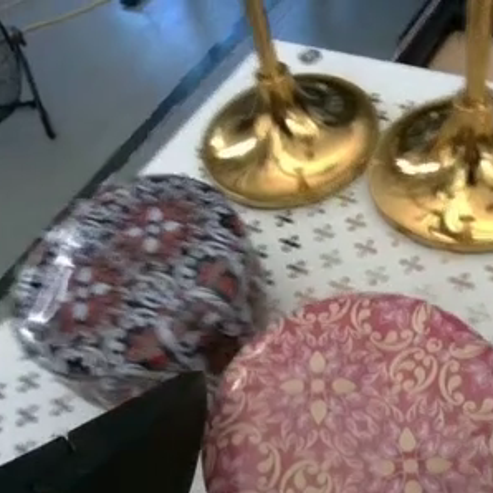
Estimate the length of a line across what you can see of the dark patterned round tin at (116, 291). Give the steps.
Physical size: about 6.1 cm
Opposite edges: (14, 322), (251, 251)
Size in pixels = sqrt((251 - 14)^2 + (322 - 251)^2) = 247 px
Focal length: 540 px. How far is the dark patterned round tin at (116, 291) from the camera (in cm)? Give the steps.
Depth = focal length * physical size / size in pixels = 540 * 6.1 / 247 = 13.3 cm
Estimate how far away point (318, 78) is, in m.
0.21
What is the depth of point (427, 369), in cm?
8.5
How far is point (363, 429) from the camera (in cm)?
8.1
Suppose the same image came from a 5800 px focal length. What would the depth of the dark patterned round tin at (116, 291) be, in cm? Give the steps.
Depth = focal length * physical size / size in pixels = 5800 * 6.1 / 247 = 143.2 cm
